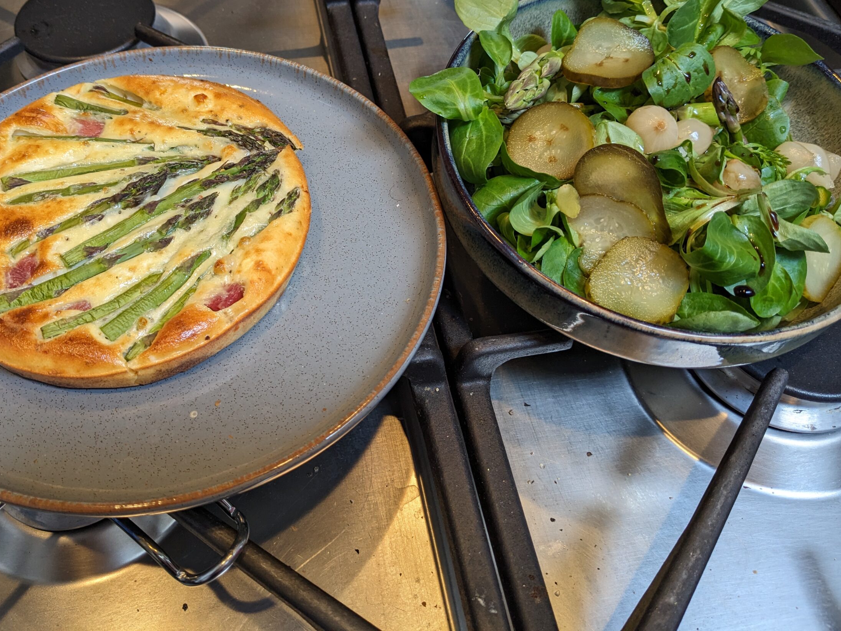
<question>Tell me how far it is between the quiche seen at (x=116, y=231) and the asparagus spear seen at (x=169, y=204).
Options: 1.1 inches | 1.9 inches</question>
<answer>1.1 inches</answer>
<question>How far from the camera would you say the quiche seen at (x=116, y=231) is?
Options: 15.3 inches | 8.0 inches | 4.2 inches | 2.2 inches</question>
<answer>15.3 inches</answer>
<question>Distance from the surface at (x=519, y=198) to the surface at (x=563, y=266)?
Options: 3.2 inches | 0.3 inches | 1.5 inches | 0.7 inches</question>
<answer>1.5 inches</answer>
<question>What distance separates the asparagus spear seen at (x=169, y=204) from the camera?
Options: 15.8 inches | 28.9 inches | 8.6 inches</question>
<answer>15.8 inches</answer>
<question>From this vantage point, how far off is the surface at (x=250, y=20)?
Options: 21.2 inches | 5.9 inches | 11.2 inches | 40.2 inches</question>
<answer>21.2 inches</answer>
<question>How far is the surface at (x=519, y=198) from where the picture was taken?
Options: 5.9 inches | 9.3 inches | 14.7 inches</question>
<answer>14.7 inches</answer>
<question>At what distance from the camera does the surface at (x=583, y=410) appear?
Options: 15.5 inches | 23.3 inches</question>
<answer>15.5 inches</answer>
